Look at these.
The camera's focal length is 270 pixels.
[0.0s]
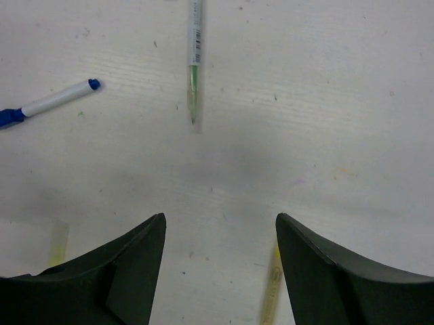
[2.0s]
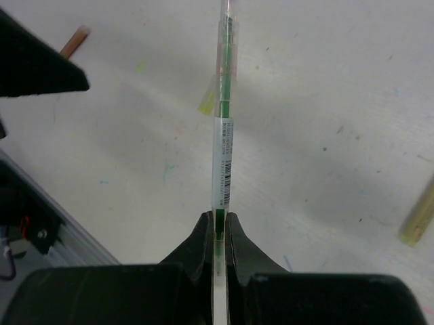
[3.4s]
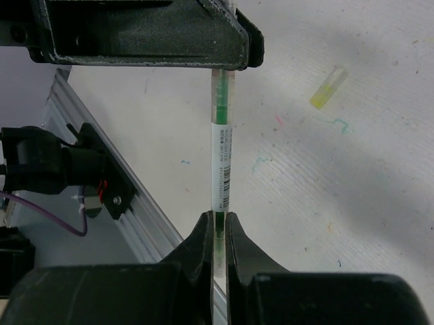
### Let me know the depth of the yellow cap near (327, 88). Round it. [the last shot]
10 inches

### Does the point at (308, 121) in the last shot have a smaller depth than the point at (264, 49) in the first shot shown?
No

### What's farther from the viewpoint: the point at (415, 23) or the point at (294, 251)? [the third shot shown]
The point at (294, 251)

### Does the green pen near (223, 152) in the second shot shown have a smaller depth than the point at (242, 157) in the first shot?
Yes

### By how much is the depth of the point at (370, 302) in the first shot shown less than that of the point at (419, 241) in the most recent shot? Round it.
6 inches

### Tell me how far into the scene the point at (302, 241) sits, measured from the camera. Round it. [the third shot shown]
10 inches

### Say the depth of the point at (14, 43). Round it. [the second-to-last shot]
6 inches

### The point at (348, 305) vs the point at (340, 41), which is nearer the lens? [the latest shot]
The point at (348, 305)

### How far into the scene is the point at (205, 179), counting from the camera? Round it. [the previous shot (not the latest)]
11 inches

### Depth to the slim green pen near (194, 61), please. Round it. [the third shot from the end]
8 inches

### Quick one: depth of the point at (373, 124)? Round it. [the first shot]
8 inches

